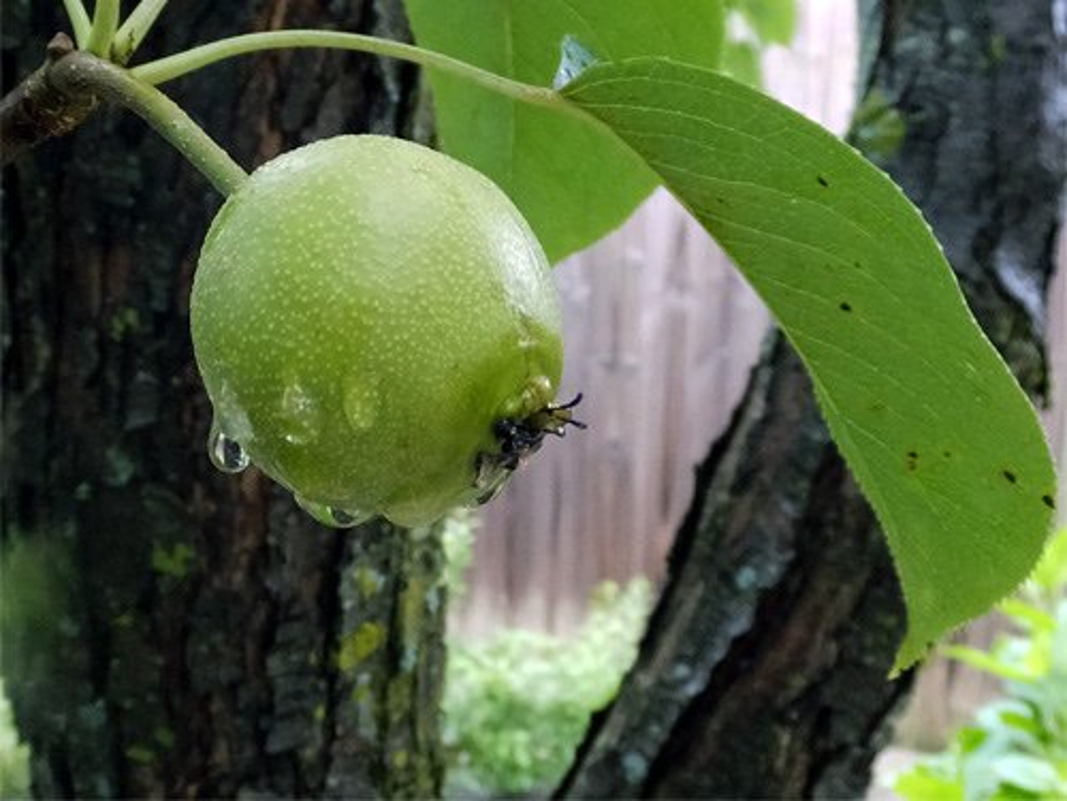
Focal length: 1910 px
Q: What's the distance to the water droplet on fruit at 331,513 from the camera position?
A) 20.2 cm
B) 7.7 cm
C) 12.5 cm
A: A)
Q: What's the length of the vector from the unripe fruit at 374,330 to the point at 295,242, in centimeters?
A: 1.2 cm
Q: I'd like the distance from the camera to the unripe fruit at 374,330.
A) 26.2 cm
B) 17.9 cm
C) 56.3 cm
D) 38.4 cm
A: B)
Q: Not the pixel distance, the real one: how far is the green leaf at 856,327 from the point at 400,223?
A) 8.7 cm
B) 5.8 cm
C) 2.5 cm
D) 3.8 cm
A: B)
